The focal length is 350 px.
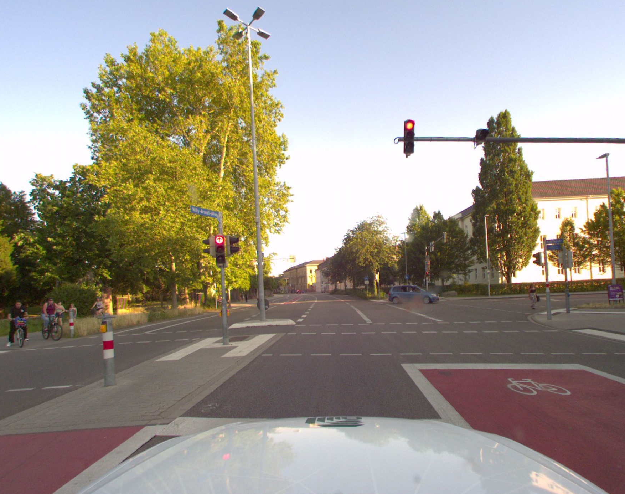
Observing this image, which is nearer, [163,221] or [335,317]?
[335,317]

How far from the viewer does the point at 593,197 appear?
50.4 metres

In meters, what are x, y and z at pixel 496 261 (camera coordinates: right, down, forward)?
(21.40, 1.73, 39.03)

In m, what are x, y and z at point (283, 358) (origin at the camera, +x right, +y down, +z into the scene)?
(-0.64, 2.46, 7.49)

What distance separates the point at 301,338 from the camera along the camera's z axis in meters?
10.8

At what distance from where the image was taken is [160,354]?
9.20 meters

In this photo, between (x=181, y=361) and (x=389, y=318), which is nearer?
(x=181, y=361)

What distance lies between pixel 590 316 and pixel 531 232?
26.5 meters

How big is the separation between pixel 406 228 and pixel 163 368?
172 ft

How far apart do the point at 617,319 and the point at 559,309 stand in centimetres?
657

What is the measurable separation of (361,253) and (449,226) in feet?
43.0

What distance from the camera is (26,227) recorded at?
4781 cm

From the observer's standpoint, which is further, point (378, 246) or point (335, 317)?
point (378, 246)

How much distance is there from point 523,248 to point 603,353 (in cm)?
3478

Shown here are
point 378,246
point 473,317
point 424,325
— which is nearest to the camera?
point 424,325

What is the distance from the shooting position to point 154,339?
13.1 m

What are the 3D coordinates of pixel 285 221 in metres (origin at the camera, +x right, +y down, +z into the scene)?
(-3.28, -3.04, 43.95)

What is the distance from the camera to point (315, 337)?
10.9 meters

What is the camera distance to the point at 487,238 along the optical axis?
1700 inches

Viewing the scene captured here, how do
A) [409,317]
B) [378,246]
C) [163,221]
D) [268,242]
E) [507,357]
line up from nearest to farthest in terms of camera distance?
[507,357]
[409,317]
[163,221]
[268,242]
[378,246]

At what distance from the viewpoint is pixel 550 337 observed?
9.78 metres

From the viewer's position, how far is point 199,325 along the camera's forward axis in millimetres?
18070

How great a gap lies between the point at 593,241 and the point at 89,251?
61.0 m
